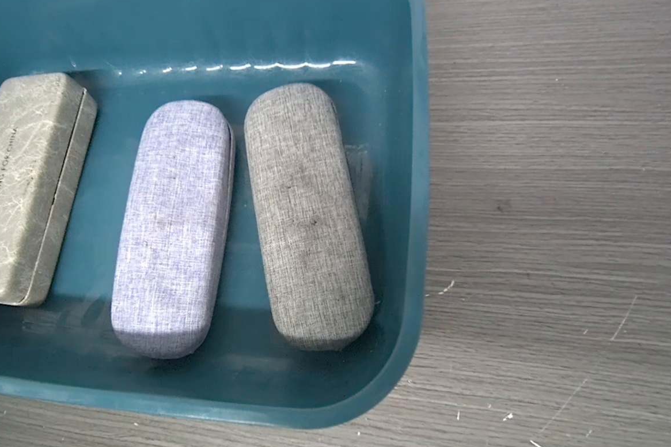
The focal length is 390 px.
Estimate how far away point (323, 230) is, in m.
0.208
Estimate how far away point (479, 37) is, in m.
0.275
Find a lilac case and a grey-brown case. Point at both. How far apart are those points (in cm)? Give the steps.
Lilac case: at (171, 226), depth: about 22.9 cm
Grey-brown case: at (307, 217), depth: about 21.2 cm
Gap across the image: about 8.0 cm
Depth gap = 22.9 - 21.2 = 1.7 cm
Straight-line distance = sqrt(gap across the image^2 + depth gap^2) = sqrt(8.0^2 + 1.7^2) = 8.2 cm
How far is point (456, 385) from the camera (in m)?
0.218
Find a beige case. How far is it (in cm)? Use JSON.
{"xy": [16, 192], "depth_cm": 25.0}
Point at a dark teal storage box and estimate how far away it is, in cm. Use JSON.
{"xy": [418, 149], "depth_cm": 17.8}
